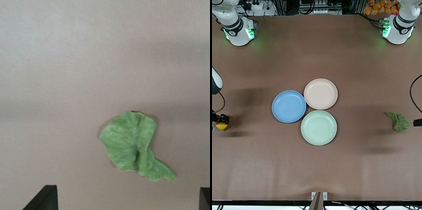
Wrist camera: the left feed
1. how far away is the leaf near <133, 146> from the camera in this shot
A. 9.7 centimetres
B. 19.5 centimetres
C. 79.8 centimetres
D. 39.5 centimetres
D
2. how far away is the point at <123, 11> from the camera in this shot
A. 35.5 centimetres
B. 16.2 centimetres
A
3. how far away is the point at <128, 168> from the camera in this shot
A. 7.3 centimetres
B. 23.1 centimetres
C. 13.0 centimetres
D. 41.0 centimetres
D
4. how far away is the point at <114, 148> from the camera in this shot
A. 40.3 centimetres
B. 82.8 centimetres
A
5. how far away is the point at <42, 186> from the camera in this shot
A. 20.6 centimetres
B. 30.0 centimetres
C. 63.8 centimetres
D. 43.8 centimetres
D
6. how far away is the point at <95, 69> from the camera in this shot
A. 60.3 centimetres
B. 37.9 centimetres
B
